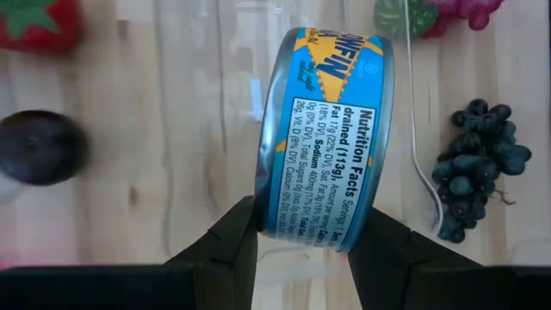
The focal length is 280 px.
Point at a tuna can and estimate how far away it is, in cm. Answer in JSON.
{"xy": [328, 112], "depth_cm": 7.6}
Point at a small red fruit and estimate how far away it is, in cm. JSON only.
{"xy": [40, 26], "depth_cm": 18.9}
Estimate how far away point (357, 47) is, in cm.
8.3
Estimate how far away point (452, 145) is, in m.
0.273
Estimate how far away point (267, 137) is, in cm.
7.9
